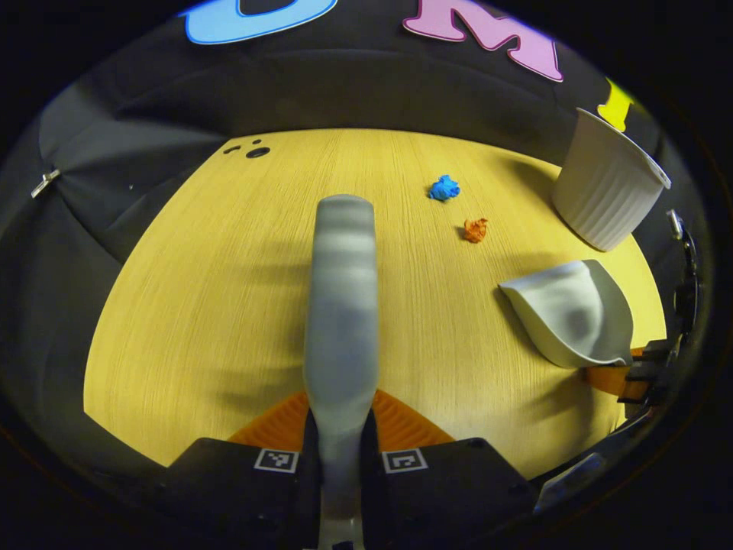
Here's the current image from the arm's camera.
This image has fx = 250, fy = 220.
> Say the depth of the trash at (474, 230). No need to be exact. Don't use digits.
Twenty-nine centimetres
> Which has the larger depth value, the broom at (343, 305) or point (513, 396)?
Point (513, 396)
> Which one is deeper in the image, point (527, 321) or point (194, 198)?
Point (194, 198)
